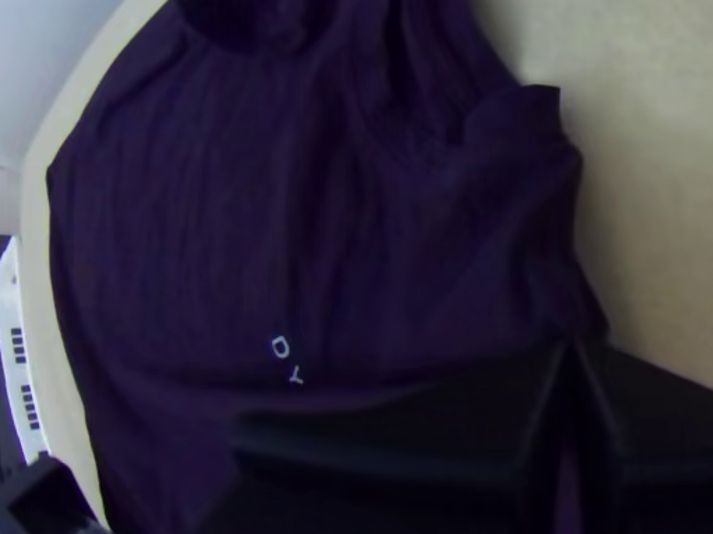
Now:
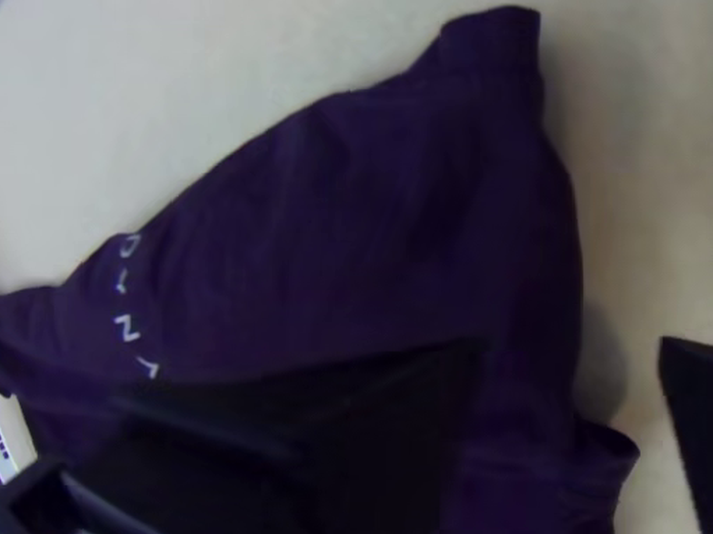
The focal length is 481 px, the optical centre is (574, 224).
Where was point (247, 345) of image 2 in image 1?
[313, 221]
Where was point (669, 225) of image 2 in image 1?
[652, 89]
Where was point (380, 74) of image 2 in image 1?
hidden
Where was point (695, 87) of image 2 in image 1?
out of view
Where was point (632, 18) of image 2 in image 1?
out of view
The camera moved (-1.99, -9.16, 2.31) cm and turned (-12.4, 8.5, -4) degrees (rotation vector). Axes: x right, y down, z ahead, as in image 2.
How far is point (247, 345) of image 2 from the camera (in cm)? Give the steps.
Same point in image 1: (313, 221)
Lens distortion: too large to triangulate
Depth by eye ≈ 13.9 cm
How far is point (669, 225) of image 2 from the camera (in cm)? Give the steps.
Same point in image 1: (652, 89)
Lens distortion: small
Without the rotation = (652, 89) rotated by (12.4, -8.5, 4) degrees = (597, -26)
Shift in y = -26 − 225 = -251 px
Pixels from centre = -26 − 224 = -250 px
Depth = (focal length × move down − pixels from centre × move ahead) ÷ shift = (481 × (-9.16) − (-250) × 2.31) ÷ (-251) = (-4405.96 − (-577.5)) ÷ (-251) = -3828.46 ÷ (-251) = 15.3 cm
